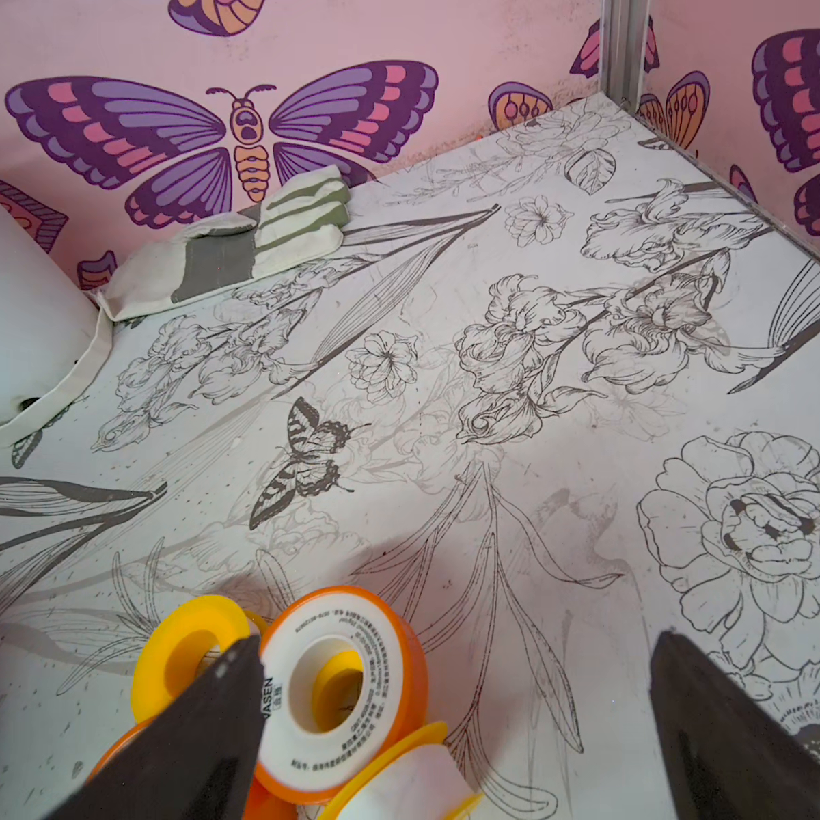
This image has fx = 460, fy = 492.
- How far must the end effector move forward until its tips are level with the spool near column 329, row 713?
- ~2.5 in
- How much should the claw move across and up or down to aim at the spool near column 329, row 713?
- left: 2.3 in; down: 4.8 in
